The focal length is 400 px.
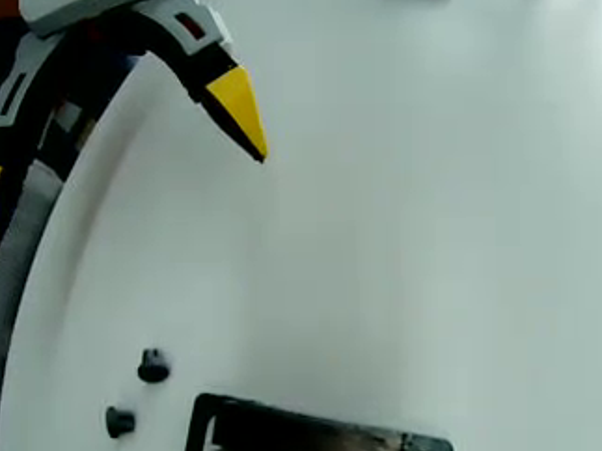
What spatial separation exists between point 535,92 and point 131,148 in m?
0.331

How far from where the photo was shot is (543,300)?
193 mm

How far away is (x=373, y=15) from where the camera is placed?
35.6 centimetres

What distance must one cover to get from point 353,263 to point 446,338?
6.6cm

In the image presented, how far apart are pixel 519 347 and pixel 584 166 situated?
156mm

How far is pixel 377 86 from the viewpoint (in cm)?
29.6

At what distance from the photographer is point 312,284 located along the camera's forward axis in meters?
0.220

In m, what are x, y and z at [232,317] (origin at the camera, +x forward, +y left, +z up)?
(0.217, 0.039, -0.050)

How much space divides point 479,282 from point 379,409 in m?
0.091

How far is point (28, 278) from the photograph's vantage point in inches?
10.50

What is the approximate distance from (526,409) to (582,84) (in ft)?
0.978

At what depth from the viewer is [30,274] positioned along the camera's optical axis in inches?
10.55

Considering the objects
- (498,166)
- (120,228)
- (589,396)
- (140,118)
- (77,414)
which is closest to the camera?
(589,396)

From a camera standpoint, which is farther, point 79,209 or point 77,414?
point 79,209

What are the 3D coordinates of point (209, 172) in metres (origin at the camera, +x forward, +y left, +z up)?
(0.275, 0.064, 0.040)

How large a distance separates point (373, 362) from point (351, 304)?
0.112 ft

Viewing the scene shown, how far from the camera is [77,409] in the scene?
0.678 feet

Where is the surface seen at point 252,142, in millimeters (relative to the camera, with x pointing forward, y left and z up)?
(195, 25, 42)

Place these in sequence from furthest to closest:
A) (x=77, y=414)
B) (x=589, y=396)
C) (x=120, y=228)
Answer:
(x=120, y=228)
(x=77, y=414)
(x=589, y=396)

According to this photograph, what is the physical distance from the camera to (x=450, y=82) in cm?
29.1

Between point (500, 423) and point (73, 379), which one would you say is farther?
point (73, 379)

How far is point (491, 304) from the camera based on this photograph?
197 millimetres
